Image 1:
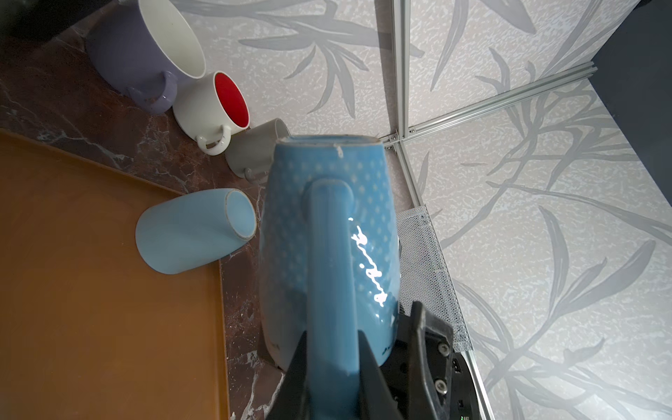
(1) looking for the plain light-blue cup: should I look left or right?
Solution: Left.
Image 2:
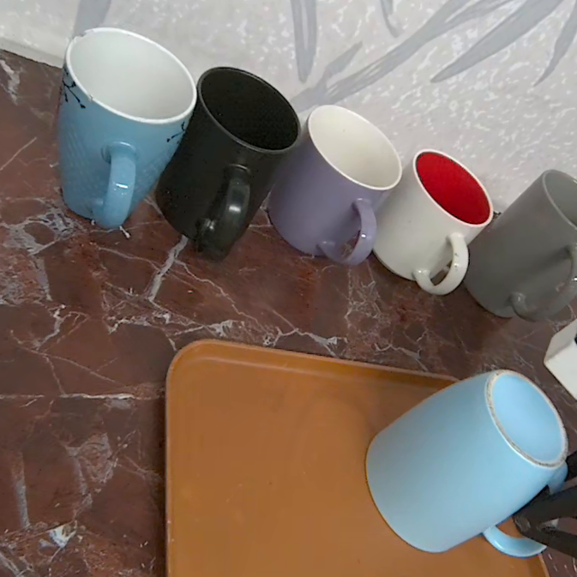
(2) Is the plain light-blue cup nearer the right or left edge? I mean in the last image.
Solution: Right.
